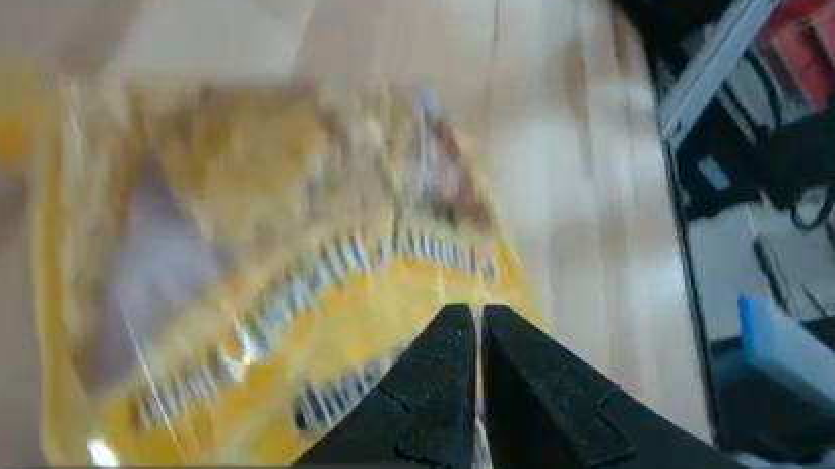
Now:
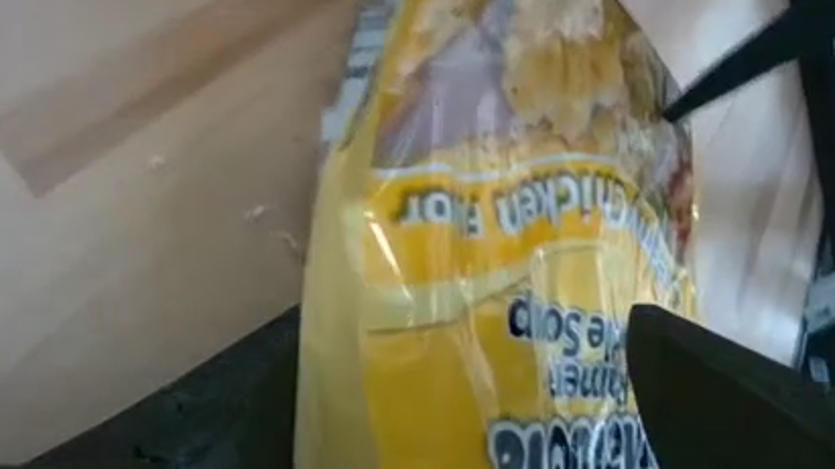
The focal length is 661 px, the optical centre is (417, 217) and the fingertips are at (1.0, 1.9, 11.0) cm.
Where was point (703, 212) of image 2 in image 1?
[507, 118]
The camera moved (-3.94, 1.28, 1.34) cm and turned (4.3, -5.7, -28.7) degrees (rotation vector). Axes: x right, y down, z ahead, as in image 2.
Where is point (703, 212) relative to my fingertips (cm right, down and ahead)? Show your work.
In image 1: (507, 118)
Lens distortion: small
With the camera's turn undone = (507, 118) rotated by (-4.3, 5.7, 28.7) degrees = (597, 237)
Shift in x = 597 - 703 = -106 px
Pixels from centre = 597 - 417 = 180 px
Depth = (focal length * move right - pixels from centre * move ahead) / shift = (661 * (-3.94) - 180 * 1.34) / (-106) = (-2604.34 - 241.2) / (-106) = -2845.54 / (-106) = 26.8 cm
Right of the camera = (x - centre x) * depth / focal length = (703 - 417) * 26.8 / 661 = 11.6 cm
Down from the camera = (y - centre y) * depth / focal length = (212 - 217) * 26.8 / 661 = -0.2 cm
Offset = (right, down, depth) - fingertips = (11.6, -0.2, 26.8) - (1.0, 1.9, 11.0) = (10.6, -2.1, 15.8) cm
Between the fingers? no
